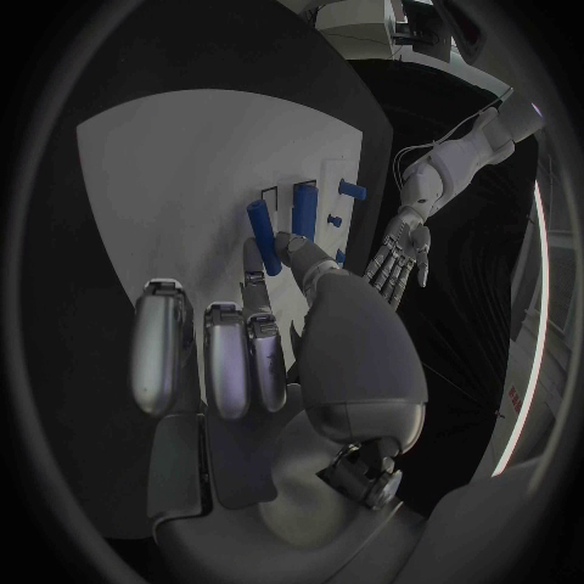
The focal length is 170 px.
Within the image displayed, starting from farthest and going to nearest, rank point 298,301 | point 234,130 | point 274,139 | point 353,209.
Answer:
1. point 353,209
2. point 298,301
3. point 274,139
4. point 234,130

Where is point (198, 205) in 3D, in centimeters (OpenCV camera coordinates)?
(-6.6, -5.1, 10.5)

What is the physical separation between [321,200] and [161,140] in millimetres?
203

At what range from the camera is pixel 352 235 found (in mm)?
403

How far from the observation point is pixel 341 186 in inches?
9.25

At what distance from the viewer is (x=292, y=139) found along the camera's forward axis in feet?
0.48

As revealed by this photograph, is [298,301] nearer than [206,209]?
No

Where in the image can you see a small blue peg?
[262, 235]

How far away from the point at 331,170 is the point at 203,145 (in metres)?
0.19

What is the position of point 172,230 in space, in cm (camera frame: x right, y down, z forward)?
(-8.2, -3.4, 9.6)

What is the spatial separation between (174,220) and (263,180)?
85 millimetres

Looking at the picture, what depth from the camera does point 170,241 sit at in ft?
0.32

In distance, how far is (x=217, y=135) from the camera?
9.3 cm

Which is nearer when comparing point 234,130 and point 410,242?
point 234,130

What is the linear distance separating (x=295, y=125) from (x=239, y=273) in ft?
0.46

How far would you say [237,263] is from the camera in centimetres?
15.5

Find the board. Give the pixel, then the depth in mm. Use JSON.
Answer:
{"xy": [158, 181], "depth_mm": 76}

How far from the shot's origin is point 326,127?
17.8 cm

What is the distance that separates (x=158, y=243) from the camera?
0.09m
